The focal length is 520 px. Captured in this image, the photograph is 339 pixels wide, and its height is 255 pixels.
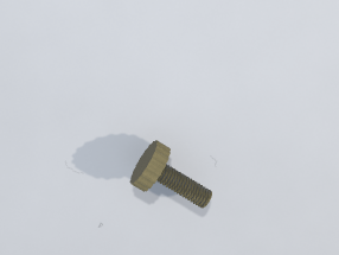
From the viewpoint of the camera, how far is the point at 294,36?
0.194 metres

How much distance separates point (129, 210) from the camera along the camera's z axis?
0.695ft

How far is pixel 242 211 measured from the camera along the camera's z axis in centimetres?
21.5

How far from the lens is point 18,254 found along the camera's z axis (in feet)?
0.706

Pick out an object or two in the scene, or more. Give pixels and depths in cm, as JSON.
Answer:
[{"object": "bolt", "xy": [175, 180], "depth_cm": 19.5}]

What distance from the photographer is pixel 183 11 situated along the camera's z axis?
0.618 feet

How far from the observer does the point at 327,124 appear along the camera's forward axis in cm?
20.5

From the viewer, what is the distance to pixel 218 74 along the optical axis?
196 mm

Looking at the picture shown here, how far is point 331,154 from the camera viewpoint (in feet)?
0.686
